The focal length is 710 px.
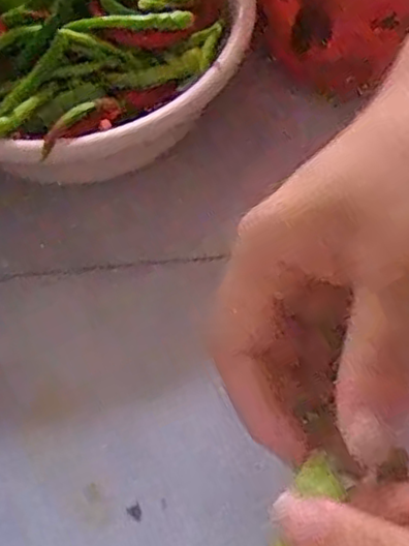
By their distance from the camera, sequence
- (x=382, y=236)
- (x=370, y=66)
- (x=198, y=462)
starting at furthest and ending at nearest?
1. (x=370, y=66)
2. (x=198, y=462)
3. (x=382, y=236)

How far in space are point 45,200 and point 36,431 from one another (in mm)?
166

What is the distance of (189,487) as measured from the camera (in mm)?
486

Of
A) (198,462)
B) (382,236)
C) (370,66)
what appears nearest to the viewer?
(382,236)

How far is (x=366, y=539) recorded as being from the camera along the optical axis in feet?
0.633

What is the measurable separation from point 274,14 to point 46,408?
34.1 centimetres

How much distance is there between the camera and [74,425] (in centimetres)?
50.4

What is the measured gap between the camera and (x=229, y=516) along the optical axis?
0.478 meters

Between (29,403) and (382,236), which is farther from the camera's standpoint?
(29,403)

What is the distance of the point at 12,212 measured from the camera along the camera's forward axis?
527 millimetres

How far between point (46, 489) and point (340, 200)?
1.120ft

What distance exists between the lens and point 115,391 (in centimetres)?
52.0

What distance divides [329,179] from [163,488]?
1.042 ft

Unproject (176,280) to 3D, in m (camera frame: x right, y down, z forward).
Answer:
(-0.022, 0.004, 0.557)

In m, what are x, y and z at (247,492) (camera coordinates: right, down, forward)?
(0.027, 0.137, 0.484)

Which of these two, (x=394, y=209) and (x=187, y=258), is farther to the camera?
(x=187, y=258)

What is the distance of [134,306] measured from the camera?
548mm

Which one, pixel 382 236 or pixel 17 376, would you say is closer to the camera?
pixel 382 236

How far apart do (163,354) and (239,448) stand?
3.35 inches

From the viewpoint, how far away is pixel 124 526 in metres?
0.475

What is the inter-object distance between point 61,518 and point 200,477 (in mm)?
92

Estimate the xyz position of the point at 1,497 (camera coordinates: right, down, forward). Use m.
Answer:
(-0.131, 0.141, 0.479)

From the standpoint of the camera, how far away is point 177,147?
1.876 feet
